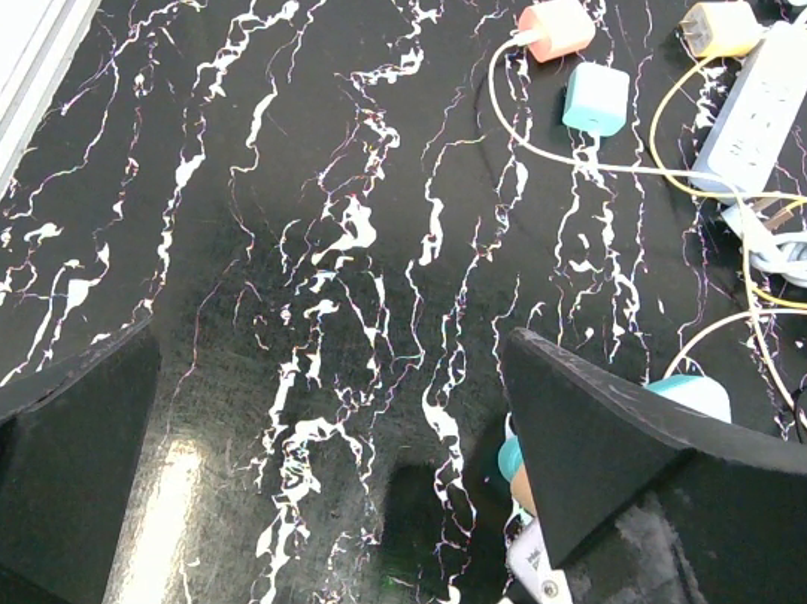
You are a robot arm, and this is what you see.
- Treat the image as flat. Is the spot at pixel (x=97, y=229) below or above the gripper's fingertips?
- above
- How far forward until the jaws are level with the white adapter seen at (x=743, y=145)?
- 262 mm
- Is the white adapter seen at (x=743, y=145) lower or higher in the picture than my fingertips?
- higher
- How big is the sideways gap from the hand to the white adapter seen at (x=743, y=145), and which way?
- 298 mm right
